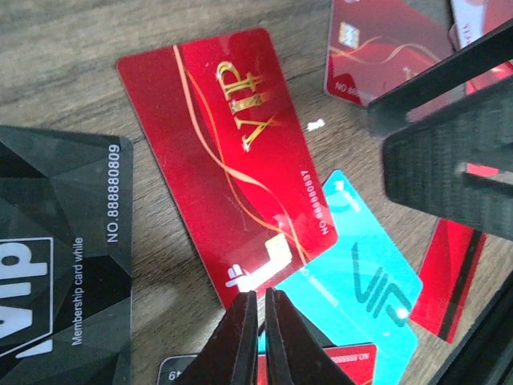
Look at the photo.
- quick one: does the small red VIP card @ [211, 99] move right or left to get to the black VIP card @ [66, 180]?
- left
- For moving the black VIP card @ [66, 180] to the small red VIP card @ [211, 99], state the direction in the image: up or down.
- up
